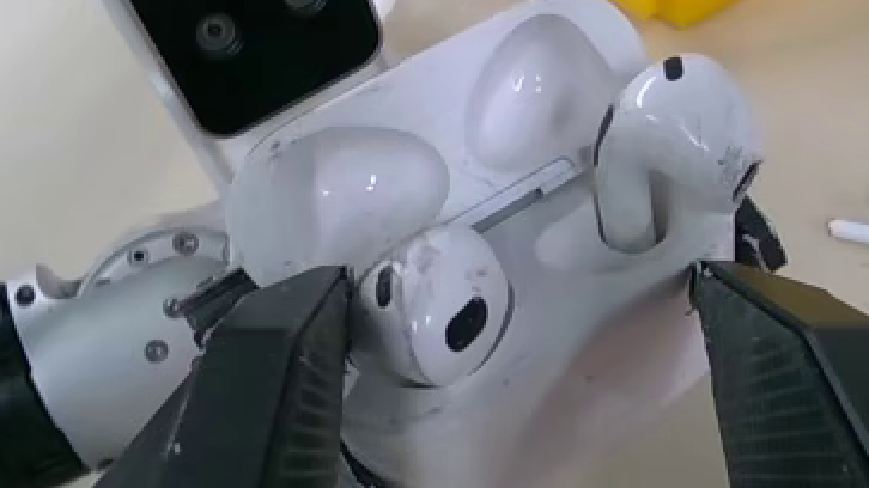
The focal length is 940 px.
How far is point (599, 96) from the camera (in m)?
0.121
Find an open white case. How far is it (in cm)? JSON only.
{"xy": [542, 367], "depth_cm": 11.3}
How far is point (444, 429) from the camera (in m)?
0.111
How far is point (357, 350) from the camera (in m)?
0.111
